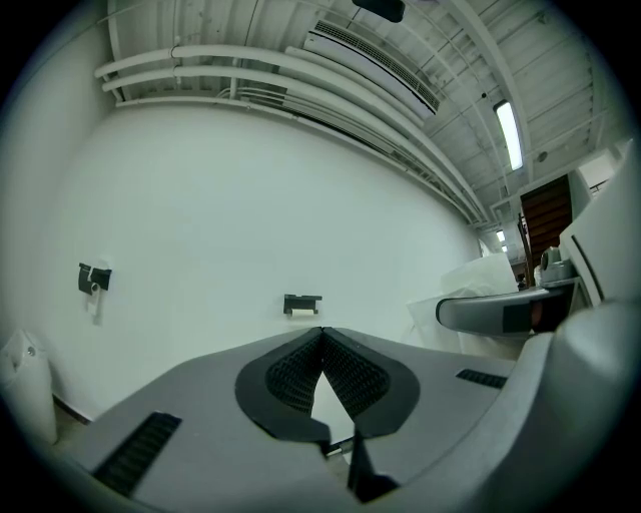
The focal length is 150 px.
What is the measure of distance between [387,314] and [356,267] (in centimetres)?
44.8

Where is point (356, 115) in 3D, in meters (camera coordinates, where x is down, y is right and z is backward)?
(-1.237, 0.311, -1.040)

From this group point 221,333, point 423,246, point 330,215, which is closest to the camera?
point 221,333

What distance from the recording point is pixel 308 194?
1.008 m

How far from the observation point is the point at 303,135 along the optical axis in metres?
1.144

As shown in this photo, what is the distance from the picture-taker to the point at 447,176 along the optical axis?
1585 millimetres

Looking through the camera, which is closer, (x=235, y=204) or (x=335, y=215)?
(x=235, y=204)

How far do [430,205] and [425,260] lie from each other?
968mm

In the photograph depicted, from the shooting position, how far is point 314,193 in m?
1.033

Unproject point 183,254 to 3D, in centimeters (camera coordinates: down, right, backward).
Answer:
(-0.1, -69.3, -61.1)

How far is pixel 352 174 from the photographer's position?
126.3 cm

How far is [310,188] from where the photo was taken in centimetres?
102.9

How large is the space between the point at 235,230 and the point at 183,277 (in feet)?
1.177

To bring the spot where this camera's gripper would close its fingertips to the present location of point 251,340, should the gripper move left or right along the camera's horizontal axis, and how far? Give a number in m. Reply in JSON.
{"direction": "left", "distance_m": 0.350}

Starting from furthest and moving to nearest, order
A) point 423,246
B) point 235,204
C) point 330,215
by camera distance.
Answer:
point 423,246 > point 330,215 > point 235,204

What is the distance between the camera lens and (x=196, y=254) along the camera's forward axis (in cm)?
64.0

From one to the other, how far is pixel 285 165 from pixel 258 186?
0.286m

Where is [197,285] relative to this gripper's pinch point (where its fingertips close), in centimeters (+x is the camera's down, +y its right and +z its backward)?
(9.3, -60.9, -50.3)

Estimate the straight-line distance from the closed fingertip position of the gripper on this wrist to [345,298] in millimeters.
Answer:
852

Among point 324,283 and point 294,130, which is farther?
point 294,130

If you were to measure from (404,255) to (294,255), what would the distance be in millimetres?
1014

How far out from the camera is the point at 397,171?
1.652m

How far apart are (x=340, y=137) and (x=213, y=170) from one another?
115.9cm

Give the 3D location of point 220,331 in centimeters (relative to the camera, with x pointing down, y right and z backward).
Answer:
(36.8, -48.3, -60.8)

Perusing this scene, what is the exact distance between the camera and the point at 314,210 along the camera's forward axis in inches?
39.13

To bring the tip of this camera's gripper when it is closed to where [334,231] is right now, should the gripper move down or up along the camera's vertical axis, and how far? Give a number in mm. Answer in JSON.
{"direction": "up", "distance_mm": 211}
